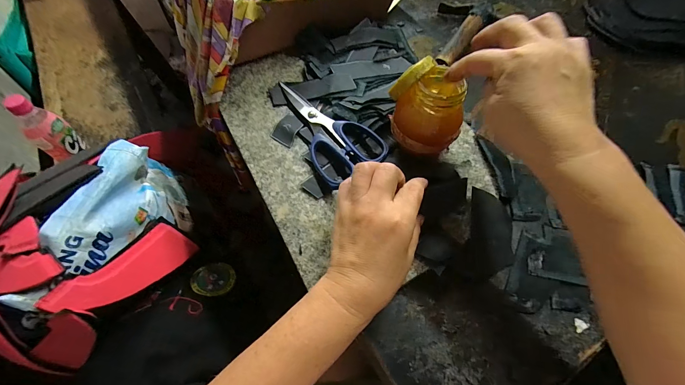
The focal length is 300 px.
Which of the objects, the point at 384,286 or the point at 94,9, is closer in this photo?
the point at 384,286

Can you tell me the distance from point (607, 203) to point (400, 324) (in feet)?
0.63

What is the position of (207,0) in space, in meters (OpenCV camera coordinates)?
(-0.162, -0.231, 0.362)

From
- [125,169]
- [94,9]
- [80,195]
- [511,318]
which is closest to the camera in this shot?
[511,318]

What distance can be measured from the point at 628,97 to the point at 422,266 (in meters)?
0.45

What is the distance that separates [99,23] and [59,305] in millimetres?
917

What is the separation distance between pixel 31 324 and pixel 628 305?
598mm

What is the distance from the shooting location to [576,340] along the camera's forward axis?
0.936 feet

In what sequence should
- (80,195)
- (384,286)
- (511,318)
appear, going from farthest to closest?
(80,195), (511,318), (384,286)

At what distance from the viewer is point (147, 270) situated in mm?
429

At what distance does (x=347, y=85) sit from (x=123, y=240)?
380mm

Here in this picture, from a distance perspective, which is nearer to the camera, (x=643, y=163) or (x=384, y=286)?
(x=384, y=286)

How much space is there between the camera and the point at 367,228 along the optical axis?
24.8 cm

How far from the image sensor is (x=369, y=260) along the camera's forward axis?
24.4 cm

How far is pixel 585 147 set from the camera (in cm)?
20.1

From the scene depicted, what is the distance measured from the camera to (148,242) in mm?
440

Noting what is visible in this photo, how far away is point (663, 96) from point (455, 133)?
39.4 cm

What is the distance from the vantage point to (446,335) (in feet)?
0.93

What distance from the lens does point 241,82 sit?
0.42 m

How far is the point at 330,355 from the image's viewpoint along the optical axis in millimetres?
234

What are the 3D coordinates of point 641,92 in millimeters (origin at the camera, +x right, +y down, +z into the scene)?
(458, -154, 463)

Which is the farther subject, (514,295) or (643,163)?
(643,163)

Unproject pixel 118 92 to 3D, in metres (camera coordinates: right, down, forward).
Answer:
(-0.576, -0.259, 0.776)
